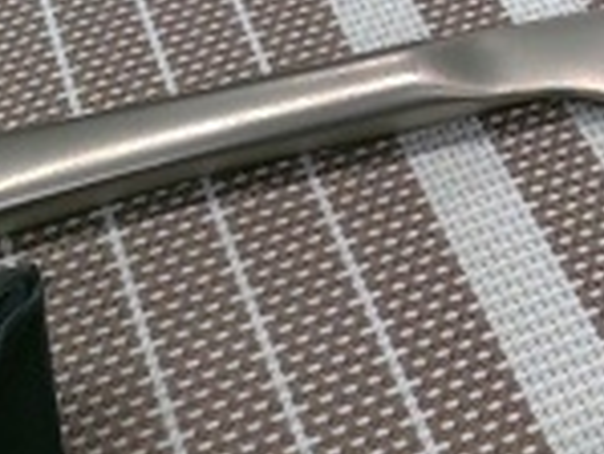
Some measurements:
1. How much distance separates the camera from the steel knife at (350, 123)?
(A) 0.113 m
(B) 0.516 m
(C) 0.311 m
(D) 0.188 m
(A)
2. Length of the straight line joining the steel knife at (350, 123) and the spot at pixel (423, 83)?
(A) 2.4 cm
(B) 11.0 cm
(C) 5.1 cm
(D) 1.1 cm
(D)
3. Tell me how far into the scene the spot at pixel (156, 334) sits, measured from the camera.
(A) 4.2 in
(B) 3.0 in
(A)
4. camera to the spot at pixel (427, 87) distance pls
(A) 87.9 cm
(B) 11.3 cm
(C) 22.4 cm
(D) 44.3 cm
(B)
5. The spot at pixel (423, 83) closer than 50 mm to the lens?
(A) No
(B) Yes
(A)
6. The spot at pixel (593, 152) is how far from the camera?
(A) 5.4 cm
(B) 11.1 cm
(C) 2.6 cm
(B)
